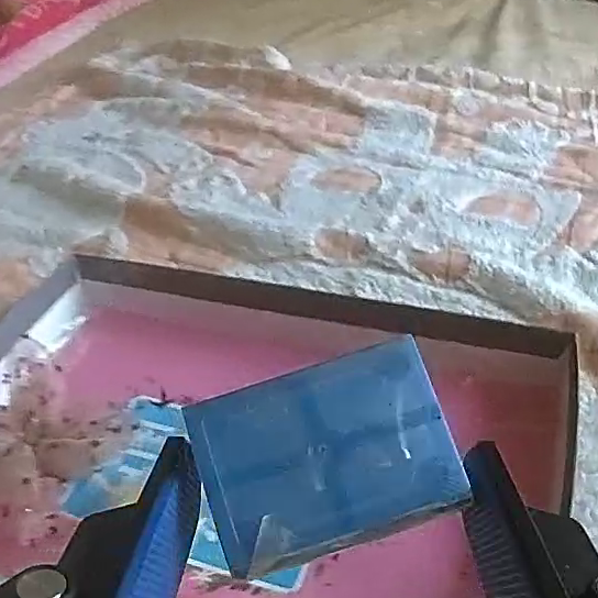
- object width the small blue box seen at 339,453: 3.9 centimeters
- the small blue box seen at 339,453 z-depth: 10.3 centimeters
